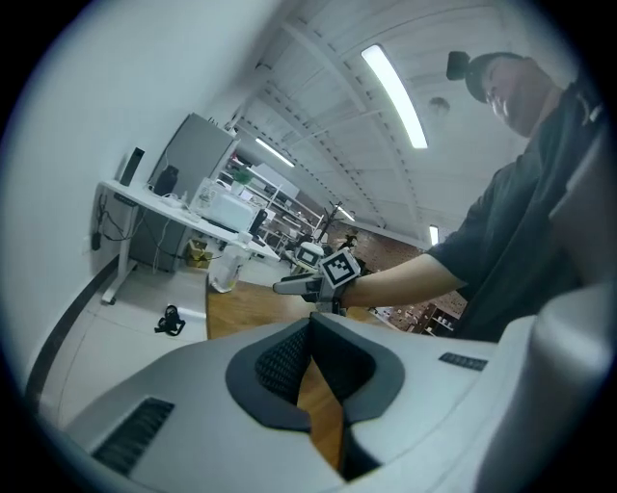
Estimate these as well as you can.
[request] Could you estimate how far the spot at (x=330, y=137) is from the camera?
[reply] 2.43 m
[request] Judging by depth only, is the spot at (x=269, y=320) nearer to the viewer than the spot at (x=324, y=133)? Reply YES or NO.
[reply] YES
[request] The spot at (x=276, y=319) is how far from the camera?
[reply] 0.39 m
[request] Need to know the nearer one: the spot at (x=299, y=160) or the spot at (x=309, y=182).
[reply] the spot at (x=299, y=160)
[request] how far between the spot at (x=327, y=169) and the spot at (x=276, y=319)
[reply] 4.07 m
